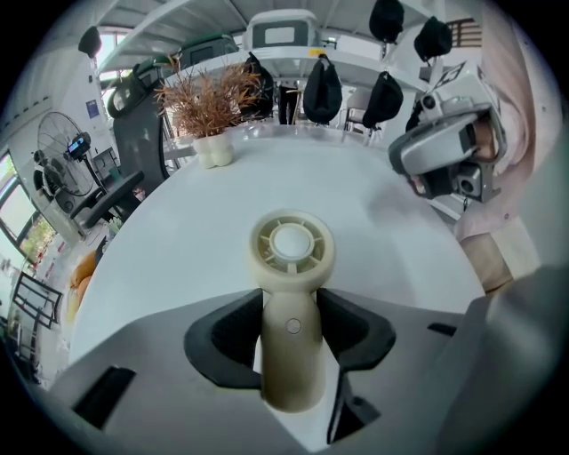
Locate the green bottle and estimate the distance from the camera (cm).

I can't see the green bottle here.

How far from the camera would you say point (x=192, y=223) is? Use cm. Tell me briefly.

About 17.4 cm from the camera.

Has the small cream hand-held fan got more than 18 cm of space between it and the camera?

no

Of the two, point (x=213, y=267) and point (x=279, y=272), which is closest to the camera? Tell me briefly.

Point (x=279, y=272), I think.

